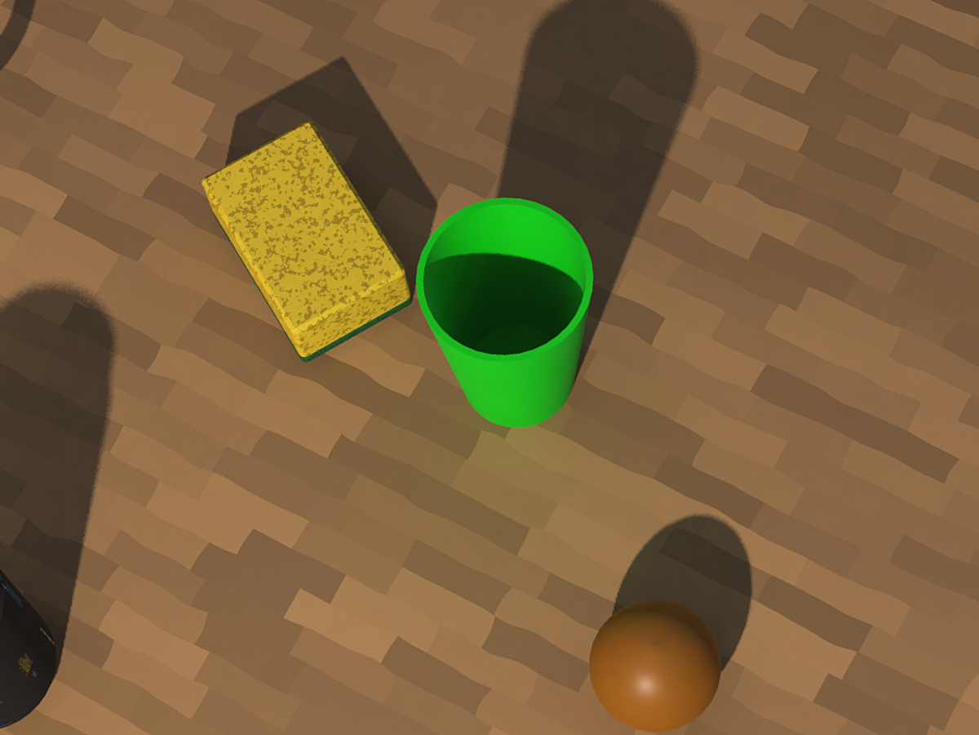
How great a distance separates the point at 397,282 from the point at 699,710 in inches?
9.42

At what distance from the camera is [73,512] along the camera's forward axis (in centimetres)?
117.3

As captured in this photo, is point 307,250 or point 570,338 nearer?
point 570,338

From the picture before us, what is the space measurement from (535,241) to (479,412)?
101mm

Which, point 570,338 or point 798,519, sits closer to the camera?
point 570,338

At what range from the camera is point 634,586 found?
1.15m

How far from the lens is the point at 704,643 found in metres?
1.09

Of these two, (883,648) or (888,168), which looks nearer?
(883,648)

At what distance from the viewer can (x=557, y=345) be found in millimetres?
1066

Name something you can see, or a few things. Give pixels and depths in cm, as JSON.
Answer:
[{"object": "sponge", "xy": [307, 241], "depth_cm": 117.0}, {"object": "cup", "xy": [508, 305], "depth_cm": 117.1}]

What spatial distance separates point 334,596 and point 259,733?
0.229 feet

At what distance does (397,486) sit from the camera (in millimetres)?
1168

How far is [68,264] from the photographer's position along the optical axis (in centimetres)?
121.7

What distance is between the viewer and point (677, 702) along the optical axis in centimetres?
107.8

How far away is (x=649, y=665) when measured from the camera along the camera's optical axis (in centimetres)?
107.4

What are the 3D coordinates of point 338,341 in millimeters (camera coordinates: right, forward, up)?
(-70, 1190, 12)

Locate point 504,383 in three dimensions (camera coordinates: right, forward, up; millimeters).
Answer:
(6, 1098, -7)

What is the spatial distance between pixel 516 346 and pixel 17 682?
27.3 centimetres
